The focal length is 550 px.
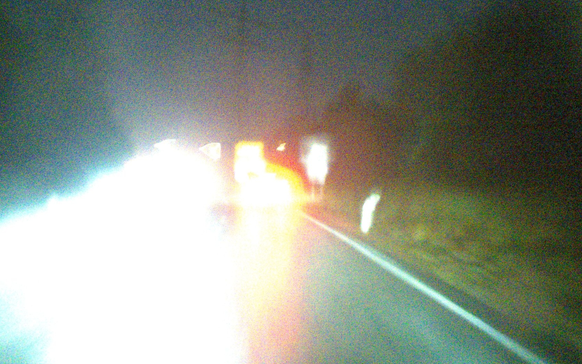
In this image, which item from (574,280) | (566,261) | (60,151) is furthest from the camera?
(60,151)

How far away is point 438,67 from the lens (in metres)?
21.0

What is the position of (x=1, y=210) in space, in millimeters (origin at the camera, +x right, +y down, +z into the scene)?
(-10776, 999, 20499)

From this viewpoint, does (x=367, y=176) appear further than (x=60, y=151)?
Yes

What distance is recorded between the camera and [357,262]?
408 inches

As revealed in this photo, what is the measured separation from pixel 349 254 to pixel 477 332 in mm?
6009

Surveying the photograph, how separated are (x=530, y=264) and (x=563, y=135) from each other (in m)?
5.73

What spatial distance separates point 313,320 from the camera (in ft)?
20.3

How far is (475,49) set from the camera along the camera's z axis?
20543 millimetres

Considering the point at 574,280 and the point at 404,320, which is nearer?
the point at 404,320

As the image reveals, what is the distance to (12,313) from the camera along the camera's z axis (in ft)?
20.9

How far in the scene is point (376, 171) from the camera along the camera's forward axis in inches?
1396

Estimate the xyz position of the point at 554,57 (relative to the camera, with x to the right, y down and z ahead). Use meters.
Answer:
(7.81, -3.50, 16.35)

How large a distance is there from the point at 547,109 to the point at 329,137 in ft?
64.2

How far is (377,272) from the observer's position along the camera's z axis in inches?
371

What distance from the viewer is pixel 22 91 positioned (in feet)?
91.3

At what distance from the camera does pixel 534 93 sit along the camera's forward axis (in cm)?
1752

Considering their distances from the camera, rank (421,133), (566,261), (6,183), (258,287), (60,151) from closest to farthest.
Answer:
1. (258,287)
2. (566,261)
3. (6,183)
4. (421,133)
5. (60,151)

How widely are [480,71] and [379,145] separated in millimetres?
21437

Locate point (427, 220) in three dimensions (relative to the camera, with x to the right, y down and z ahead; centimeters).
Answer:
(489, 130, 1981)

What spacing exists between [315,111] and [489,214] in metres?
20.2

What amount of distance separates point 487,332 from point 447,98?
15315mm

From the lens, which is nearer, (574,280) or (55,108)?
(574,280)
